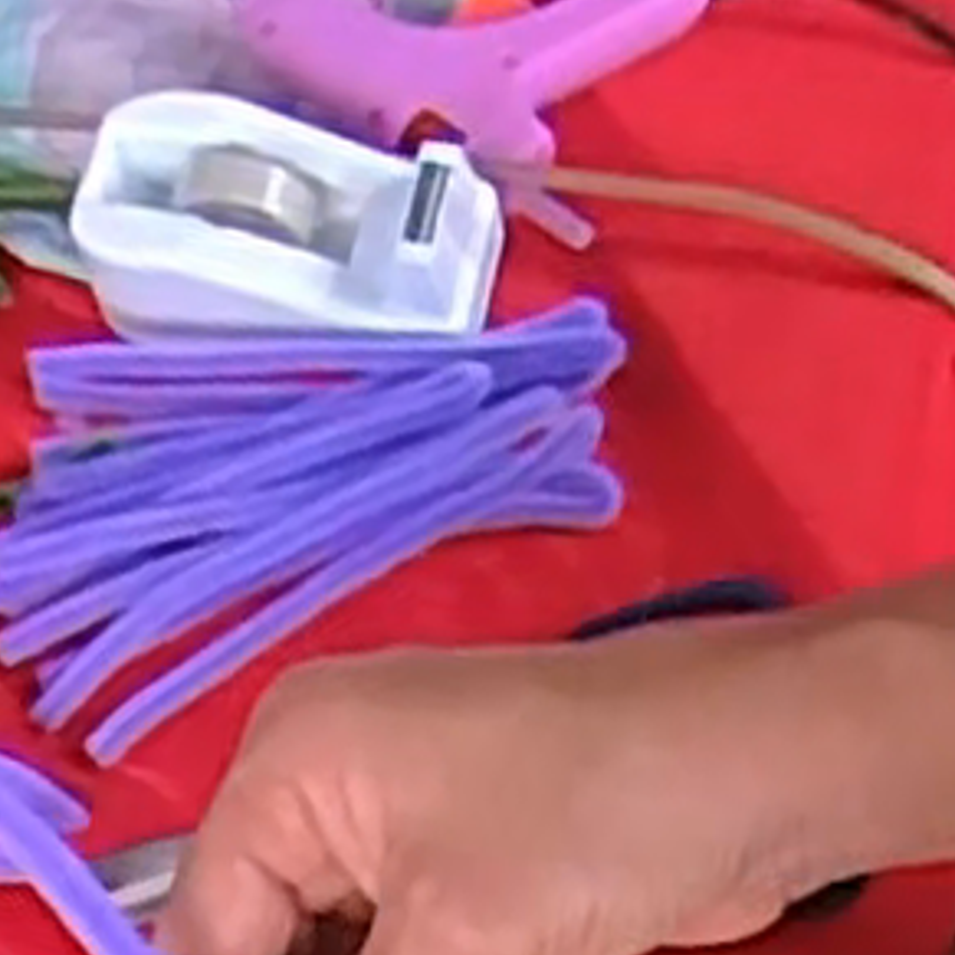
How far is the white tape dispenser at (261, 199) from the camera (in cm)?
59.2
